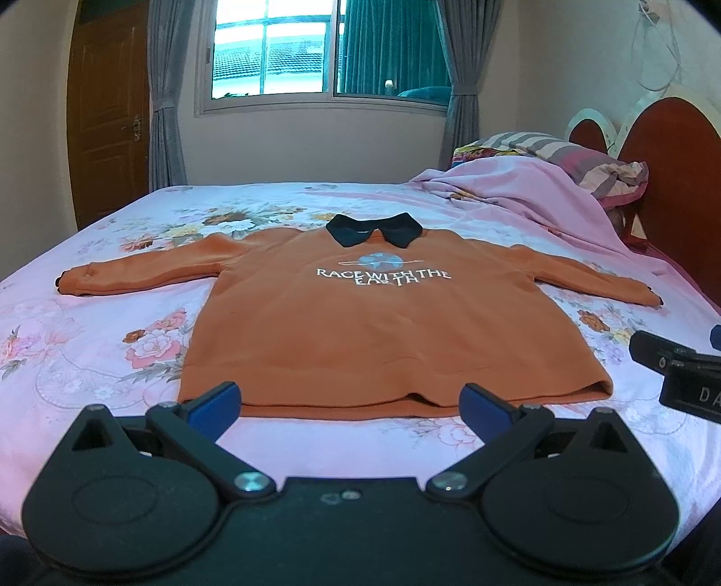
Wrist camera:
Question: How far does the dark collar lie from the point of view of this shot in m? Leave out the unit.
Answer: 0.68

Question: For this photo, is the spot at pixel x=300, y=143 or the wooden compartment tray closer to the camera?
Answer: not found

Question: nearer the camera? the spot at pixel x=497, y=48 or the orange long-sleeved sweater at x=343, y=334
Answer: orange long-sleeved sweater at x=343, y=334

